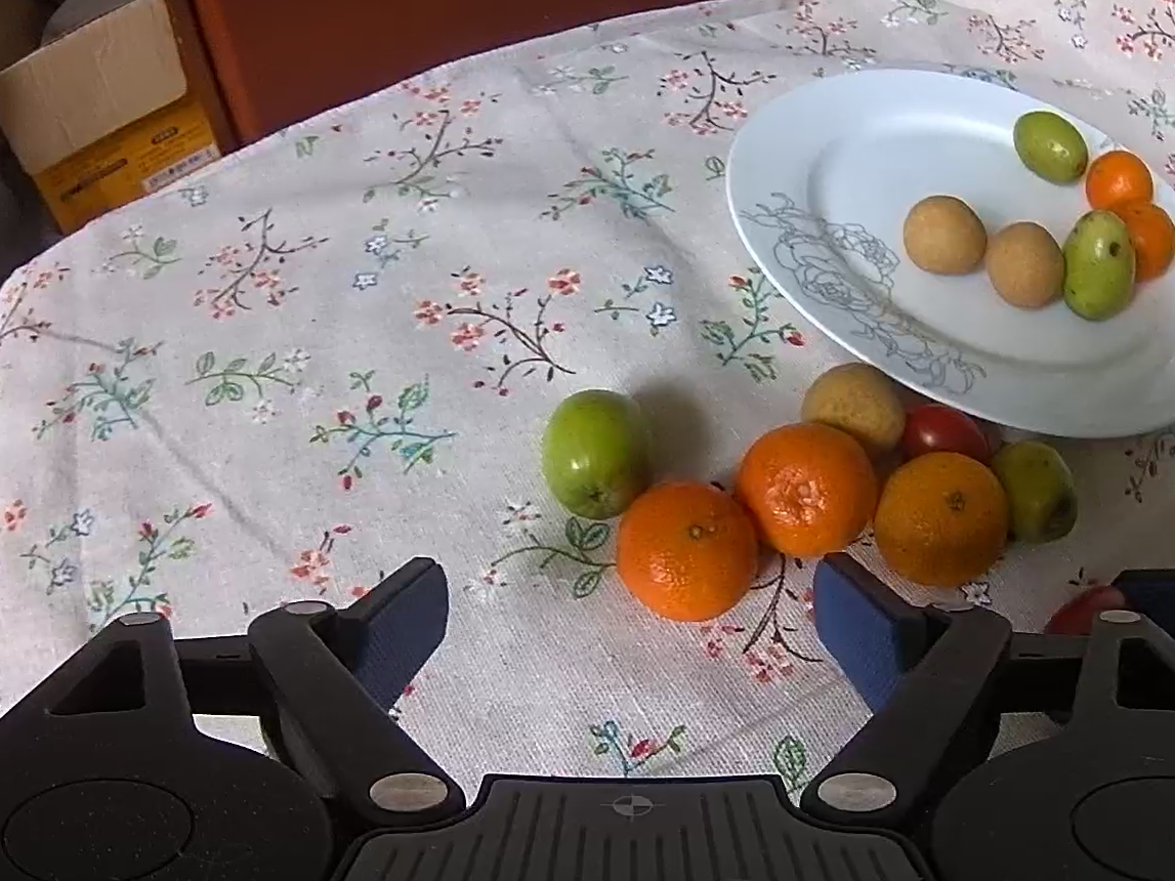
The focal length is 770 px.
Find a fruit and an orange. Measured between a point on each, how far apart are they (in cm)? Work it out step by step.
Fruit: at (686, 548), depth ≈ 16.6 cm
Orange: at (806, 484), depth ≈ 17.5 cm
Gap across the image ≈ 3.1 cm
Depth gap = 17.5 - 16.6 = 0.9 cm
Straight-line distance = √(gap across the image² + depth gap²) = √(3.1² + 0.9²) = 3.2 cm
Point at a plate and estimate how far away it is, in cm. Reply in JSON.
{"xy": [829, 165], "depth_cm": 28.4}
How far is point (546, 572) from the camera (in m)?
0.188
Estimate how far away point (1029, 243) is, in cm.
22.4
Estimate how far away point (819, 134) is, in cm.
29.4
